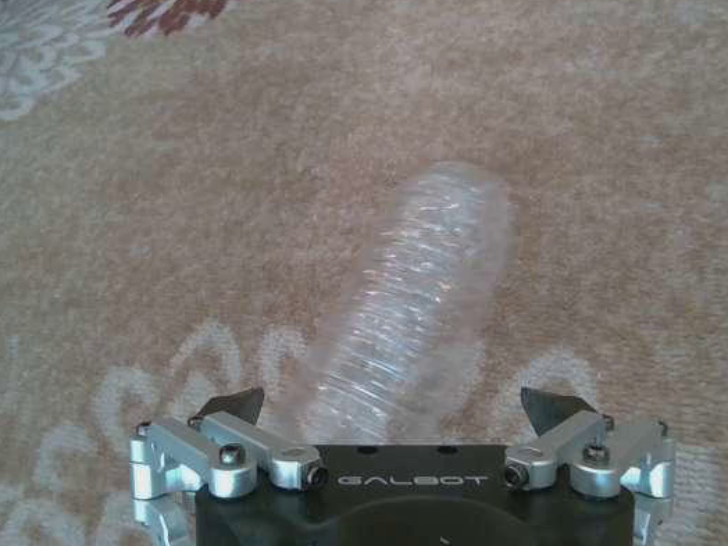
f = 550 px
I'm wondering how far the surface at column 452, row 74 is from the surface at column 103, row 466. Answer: My estimate is 31.8 cm.
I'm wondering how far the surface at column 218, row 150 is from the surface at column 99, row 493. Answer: My estimate is 23.5 cm.
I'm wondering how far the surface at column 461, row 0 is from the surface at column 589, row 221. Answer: My estimate is 22.8 cm.
